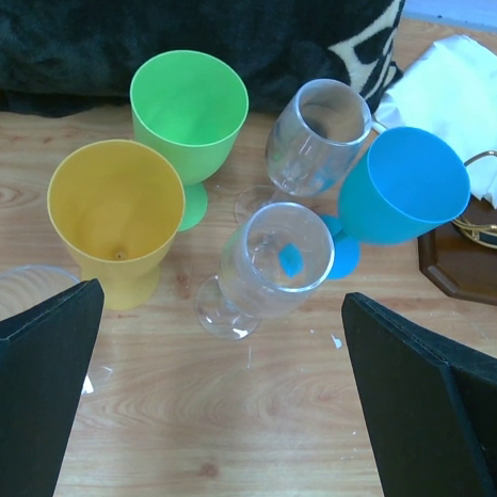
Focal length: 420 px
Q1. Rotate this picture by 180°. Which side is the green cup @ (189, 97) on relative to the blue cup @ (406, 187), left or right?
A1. right

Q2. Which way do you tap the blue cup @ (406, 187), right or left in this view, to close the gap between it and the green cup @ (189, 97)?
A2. left

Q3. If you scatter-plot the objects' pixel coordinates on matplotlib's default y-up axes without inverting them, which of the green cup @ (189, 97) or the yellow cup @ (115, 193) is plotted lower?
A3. the green cup

